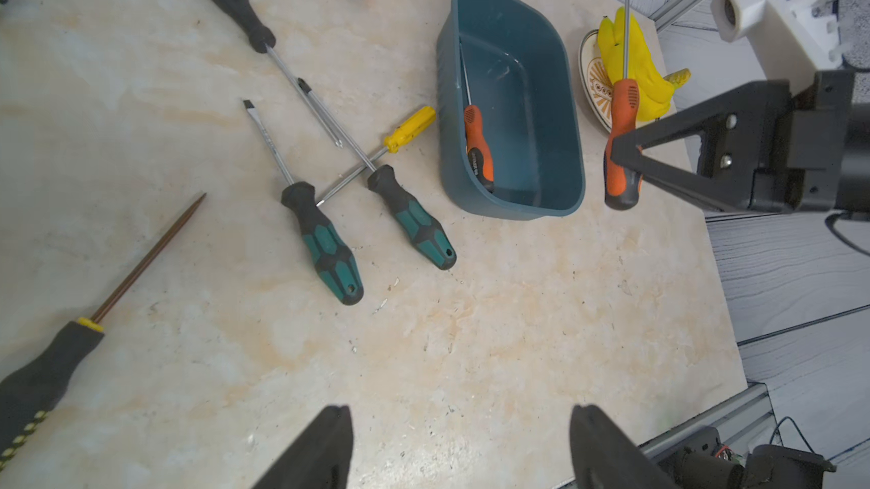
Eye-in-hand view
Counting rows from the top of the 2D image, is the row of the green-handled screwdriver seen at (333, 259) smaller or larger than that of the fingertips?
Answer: smaller
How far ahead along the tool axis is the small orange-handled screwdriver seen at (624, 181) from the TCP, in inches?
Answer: around 5.9 inches
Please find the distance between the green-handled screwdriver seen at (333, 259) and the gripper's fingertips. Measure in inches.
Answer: around 7.5 inches
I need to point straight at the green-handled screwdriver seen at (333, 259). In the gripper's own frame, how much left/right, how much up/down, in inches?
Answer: 3.5 inches left / 2.2 inches down
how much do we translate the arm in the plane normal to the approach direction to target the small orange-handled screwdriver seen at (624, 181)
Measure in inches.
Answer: 4.5 inches right / 0.3 inches up
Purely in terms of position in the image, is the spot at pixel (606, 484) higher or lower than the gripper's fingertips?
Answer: lower
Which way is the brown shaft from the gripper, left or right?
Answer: left
